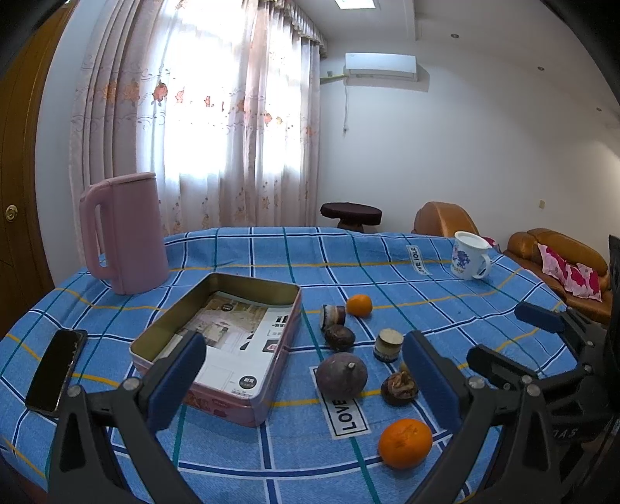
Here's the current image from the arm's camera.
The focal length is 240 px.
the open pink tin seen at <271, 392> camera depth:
20 centimetres
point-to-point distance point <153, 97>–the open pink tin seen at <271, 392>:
124 centimetres
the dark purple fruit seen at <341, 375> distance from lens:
20 centimetres
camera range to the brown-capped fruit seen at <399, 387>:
20 centimetres
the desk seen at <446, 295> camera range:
41 centimetres
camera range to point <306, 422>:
19 centimetres
